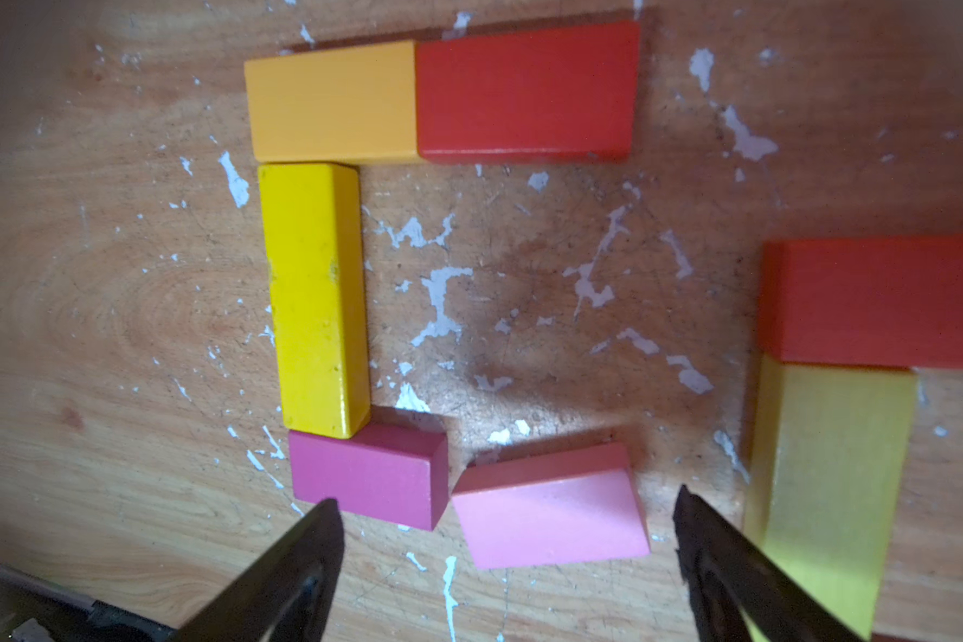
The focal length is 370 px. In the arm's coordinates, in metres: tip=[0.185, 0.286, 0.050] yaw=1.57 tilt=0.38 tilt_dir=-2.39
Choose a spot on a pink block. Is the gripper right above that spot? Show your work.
Pink block: at (549, 515)
Going straight down, the gripper lands at: (540, 441)
Error right in the image ≈ 0.005 m
Error up in the image ≈ -0.017 m
Image right, in the arm's axes = (cos(yaw), sin(yaw)) = (cos(1.57), sin(1.57)) = (0.001, 1.000)
Image up, in the arm's axes = (-sin(yaw), cos(yaw)) = (-1.000, 0.001)
Move = error right · image right + error up · image up = 0.005 · (0.001, 1.000) + (-0.017) · (-1.000, 0.001) = (0.017, 0.005) m
Goal = tip + move = (0.185, 0.286) + (0.017, 0.005) = (0.202, 0.291) m
Distance to move = √(0.017² + 0.005²) = 0.018 m
Lined up (within 0.02 m)? 0.018 < 0.02, so yes
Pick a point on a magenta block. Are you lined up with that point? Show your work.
Magenta block: at (365, 476)
Going straight down, the gripper lands at: (540, 441)
Error right in the image ≈ -0.062 m
Error up in the image ≈ -0.014 m
Image right, in the arm's axes = (cos(yaw), sin(yaw)) = (cos(1.57), sin(1.57)) = (0.001, 1.000)
Image up, in the arm's axes = (-sin(yaw), cos(yaw)) = (-1.000, 0.001)
Move = error right · image right + error up · image up = -0.062 · (0.001, 1.000) + (-0.014) · (-1.000, 0.001) = (0.014, -0.062) m
Goal = tip + move = (0.185, 0.286) + (0.014, -0.062) = (0.199, 0.224) m
Distance to move = √(0.014² + (-0.062)²) = 0.064 m
Lined up (within 0.02 m)? 0.064 ≥ 0.02, so no
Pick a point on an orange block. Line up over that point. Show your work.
Orange block: at (332, 101)
Going straight down, the gripper lands at: (540, 441)
Error right in the image ≈ -0.064 m
Error up in the image ≈ 0.105 m
Image right, in the arm's axes = (cos(yaw), sin(yaw)) = (cos(1.57), sin(1.57)) = (0.001, 1.000)
Image up, in the arm's axes = (-sin(yaw), cos(yaw)) = (-1.000, 0.001)
Move = error right · image right + error up · image up = -0.064 · (0.001, 1.000) + 0.105 · (-1.000, 0.001) = (-0.105, -0.064) m
Goal = tip + move = (0.185, 0.286) + (-0.105, -0.064) = (0.080, 0.222) m
Distance to move = √((-0.105)² + (-0.064)²) = 0.123 m
Lined up before the move (within 0.02 m)? 0.123 ≥ 0.02, so no
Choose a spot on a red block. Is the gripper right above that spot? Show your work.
Red block: at (526, 89)
Going straight down, the gripper lands at: (540, 441)
Error right in the image ≈ -0.003 m
Error up in the image ≈ 0.103 m
Image right, in the arm's axes = (cos(yaw), sin(yaw)) = (cos(1.57), sin(1.57)) = (0.001, 1.000)
Image up, in the arm's axes = (-sin(yaw), cos(yaw)) = (-1.000, 0.001)
Move = error right · image right + error up · image up = -0.003 · (0.001, 1.000) + 0.103 · (-1.000, 0.001) = (-0.103, -0.003) m
Goal = tip + move = (0.185, 0.286) + (-0.103, -0.003) = (0.082, 0.283) m
Distance to move = √((-0.103)² + (-0.003)²) = 0.103 m
Lined up (within 0.02 m)? 0.103 ≥ 0.02, so no
